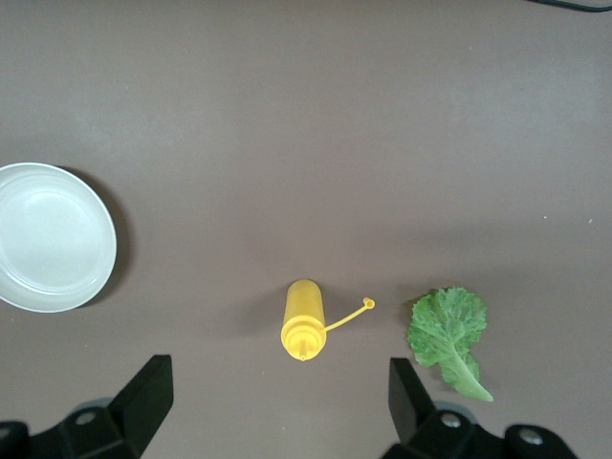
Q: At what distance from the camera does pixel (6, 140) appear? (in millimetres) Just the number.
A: 479
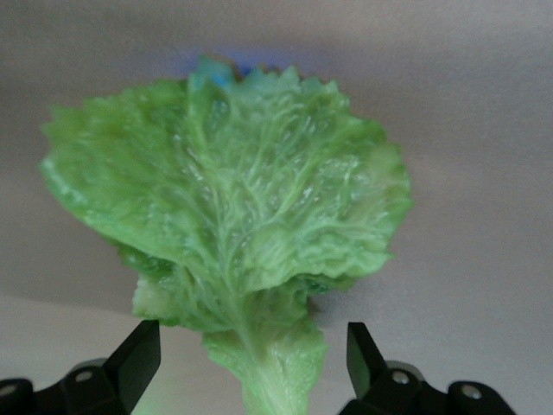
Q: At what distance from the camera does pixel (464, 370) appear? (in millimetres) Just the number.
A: 178
